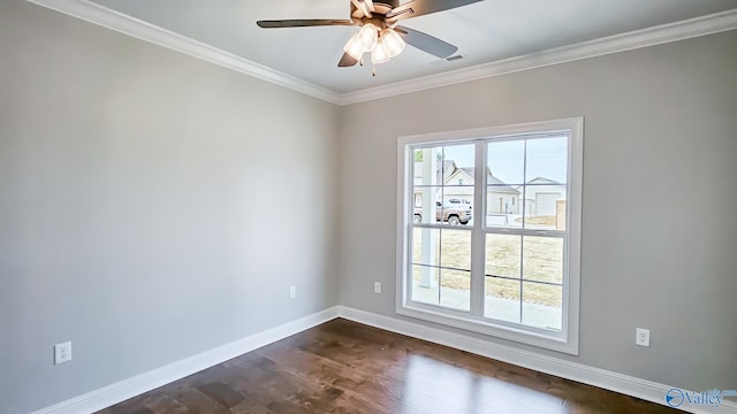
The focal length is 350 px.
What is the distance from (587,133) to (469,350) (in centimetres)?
210

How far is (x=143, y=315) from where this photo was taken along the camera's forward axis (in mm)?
2553

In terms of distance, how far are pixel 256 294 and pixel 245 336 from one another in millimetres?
374

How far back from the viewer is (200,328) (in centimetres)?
290

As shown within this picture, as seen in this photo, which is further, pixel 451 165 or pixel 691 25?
pixel 451 165

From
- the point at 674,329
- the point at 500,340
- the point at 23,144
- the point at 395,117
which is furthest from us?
the point at 395,117

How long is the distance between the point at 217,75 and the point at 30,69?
119cm

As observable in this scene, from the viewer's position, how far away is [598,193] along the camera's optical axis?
2.69 meters

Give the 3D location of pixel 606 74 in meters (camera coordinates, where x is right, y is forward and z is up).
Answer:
(1.78, 2.65, 1.00)

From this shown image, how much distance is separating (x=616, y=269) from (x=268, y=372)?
279cm

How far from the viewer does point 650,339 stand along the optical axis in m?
2.50

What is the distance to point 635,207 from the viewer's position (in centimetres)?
255

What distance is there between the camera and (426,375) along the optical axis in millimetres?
2811

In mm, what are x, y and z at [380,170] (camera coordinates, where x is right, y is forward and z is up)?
(133, 3879, 398)

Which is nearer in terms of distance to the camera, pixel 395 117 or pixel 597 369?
pixel 597 369

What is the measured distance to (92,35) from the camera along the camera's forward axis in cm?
228

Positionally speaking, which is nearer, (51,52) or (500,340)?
(51,52)

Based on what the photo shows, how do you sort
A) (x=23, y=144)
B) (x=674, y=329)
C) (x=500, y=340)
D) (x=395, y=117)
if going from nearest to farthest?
(x=23, y=144), (x=674, y=329), (x=500, y=340), (x=395, y=117)

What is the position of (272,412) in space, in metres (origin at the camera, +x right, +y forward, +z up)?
(-0.63, 2.32, -1.35)

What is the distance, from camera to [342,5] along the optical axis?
7.20ft

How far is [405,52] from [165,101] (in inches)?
74.5

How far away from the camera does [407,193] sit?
375 cm

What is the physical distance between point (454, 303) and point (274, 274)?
70.6 inches
